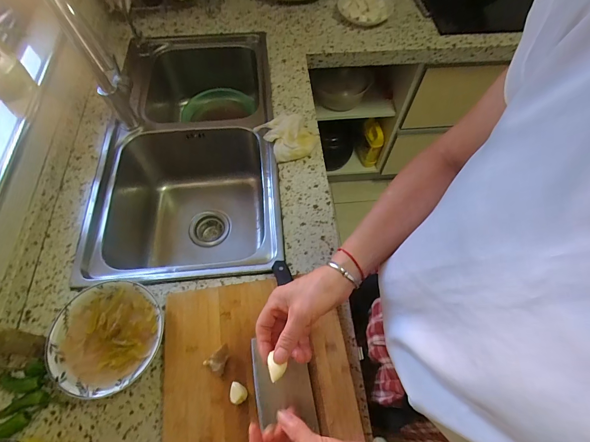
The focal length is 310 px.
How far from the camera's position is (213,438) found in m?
0.446

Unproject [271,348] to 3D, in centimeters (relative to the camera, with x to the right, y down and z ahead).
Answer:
(-2.8, 15.3, 36.8)

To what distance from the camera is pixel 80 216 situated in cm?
63.4

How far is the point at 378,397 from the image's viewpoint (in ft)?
1.569

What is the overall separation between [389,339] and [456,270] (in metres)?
0.137

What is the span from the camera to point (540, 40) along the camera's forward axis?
0.233 meters

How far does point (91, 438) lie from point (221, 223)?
1.765 ft

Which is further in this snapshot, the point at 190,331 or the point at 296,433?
the point at 190,331

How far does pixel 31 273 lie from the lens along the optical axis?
56.7 centimetres

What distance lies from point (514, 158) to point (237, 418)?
481 mm

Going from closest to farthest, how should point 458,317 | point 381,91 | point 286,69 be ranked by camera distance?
point 458,317, point 286,69, point 381,91

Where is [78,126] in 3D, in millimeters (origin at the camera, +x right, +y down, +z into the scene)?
(-514, -224, 731)

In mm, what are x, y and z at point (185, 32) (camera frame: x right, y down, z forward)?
(-328, -568, 927)

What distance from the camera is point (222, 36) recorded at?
90.6cm

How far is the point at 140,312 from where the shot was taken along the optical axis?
510mm

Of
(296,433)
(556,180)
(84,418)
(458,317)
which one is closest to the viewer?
(556,180)

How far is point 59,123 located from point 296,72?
58.7cm

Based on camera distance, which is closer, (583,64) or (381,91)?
(583,64)

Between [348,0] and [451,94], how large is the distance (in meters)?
0.502

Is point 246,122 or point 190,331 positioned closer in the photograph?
point 190,331

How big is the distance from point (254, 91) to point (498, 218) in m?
0.928

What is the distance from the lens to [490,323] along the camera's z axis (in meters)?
0.216

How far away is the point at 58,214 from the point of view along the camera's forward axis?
2.083ft
